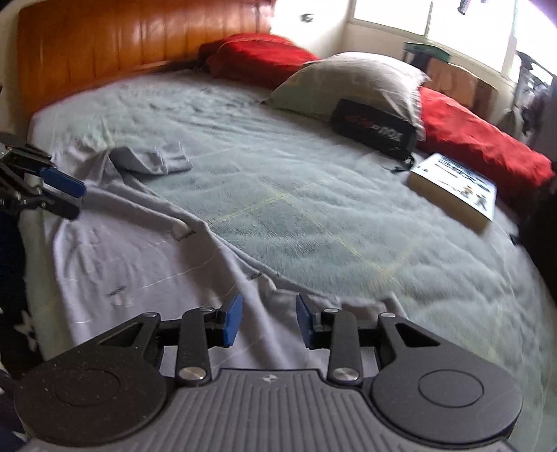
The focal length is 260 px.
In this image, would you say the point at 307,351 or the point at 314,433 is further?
the point at 307,351

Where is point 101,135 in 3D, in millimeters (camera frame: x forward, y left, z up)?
(437, 360, 223)

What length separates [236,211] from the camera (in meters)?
0.298

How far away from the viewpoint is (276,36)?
1.031 meters

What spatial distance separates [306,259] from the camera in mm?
255

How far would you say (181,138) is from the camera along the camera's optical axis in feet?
1.444

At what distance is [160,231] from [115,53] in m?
1.177

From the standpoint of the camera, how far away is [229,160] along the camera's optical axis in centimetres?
39.3

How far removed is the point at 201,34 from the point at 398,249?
1454 mm

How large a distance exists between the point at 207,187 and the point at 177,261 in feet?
0.443

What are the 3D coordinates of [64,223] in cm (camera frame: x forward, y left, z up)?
(24.2, 24.9, 2.0)

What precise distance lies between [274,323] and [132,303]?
12.0cm

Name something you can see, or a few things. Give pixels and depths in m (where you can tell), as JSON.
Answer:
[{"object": "sleeve", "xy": [153, 158], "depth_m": 0.359}, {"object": "pale green sheet", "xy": [313, 195], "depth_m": 0.342}, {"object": "brown headboard", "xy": [104, 38]}]

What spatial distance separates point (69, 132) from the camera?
1.461 ft

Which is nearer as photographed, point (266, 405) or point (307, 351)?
point (266, 405)

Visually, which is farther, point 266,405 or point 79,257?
point 79,257

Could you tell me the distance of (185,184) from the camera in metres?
0.331

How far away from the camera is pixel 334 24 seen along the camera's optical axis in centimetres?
177.0
